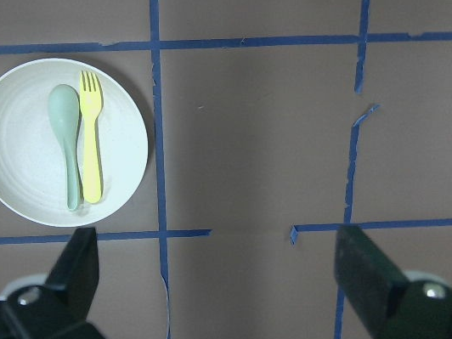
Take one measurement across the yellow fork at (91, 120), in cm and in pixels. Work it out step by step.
Actual size ≈ 15.5 cm
Endpoints: (91, 72), (91, 202)
Size in the image = 202 − 72 = 130 px
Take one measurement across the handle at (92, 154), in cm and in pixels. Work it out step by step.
Actual size ≈ 9.6 cm
Endpoints: (92, 123), (92, 202)
Size in the image = 202 − 123 = 79 px
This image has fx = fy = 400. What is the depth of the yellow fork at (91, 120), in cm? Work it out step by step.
Distance = focal length × actual size ÷ size in the image = 400 × 15.5 ÷ 130 = 47.7 cm
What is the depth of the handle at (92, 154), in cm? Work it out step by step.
Distance = focal length × actual size ÷ size in the image = 400 × 9.6 ÷ 79 = 48.6 cm
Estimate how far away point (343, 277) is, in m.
0.14
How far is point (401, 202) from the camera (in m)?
0.51
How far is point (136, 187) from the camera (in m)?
0.47
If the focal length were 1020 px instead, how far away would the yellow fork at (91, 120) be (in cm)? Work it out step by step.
Distance = focal length × actual size ÷ size in the image = 1020 × 15.5 ÷ 130 = 121.6 cm
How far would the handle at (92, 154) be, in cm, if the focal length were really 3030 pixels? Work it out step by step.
Distance = focal length × actual size ÷ size in the image = 3030 × 9.6 ÷ 79 = 368.2 cm
